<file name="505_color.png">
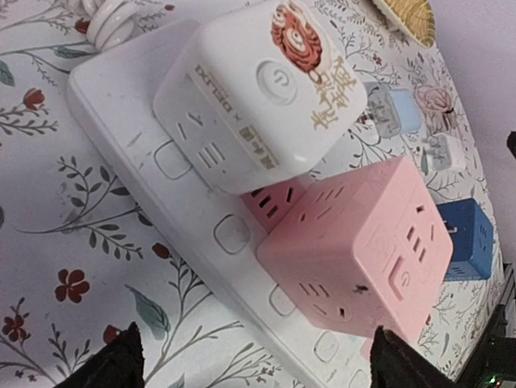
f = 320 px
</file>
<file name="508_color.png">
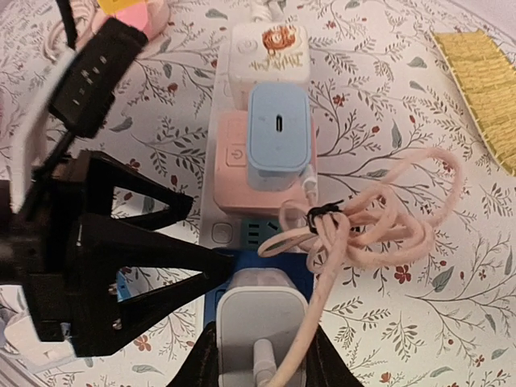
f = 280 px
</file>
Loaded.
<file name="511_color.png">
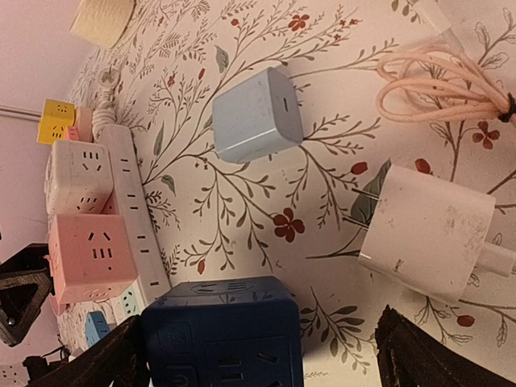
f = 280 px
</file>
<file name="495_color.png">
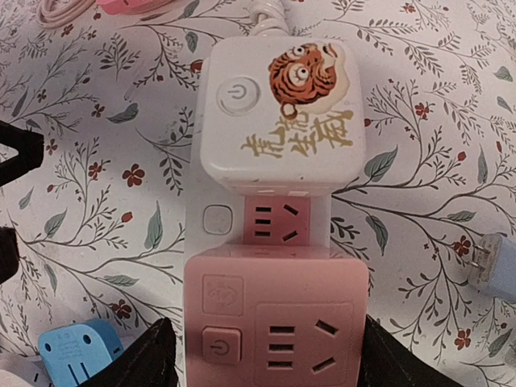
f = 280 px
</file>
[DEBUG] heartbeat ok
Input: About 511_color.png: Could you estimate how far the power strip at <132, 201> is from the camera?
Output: 23.0 centimeters
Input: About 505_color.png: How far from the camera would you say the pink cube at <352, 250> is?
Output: 9.7 centimeters
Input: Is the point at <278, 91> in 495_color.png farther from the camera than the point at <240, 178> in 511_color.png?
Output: No
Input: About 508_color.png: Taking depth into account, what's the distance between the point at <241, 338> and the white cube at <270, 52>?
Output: 17.0 centimeters
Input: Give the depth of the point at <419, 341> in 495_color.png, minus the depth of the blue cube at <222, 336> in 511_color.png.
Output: 7.1 centimeters
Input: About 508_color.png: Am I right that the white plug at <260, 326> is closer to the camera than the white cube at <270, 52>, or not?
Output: Yes
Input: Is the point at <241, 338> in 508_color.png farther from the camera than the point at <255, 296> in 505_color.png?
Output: No
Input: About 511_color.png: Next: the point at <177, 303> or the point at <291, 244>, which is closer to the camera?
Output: The point at <177, 303>
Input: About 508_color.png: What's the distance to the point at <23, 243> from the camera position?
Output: 7.3 centimeters
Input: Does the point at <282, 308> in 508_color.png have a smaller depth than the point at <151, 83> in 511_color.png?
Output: Yes
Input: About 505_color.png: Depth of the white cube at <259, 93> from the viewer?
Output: 8.8 centimeters
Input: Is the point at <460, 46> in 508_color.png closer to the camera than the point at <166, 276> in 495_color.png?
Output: No
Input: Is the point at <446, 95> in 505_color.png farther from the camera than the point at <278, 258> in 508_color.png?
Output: Yes
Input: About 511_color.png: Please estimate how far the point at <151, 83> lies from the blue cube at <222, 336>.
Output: 26.6 centimeters
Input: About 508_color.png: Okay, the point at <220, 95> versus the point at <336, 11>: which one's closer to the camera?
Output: The point at <220, 95>
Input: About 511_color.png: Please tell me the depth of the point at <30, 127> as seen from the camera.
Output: 70.4 centimeters
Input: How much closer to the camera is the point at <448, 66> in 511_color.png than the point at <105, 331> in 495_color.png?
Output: 3.4 centimeters
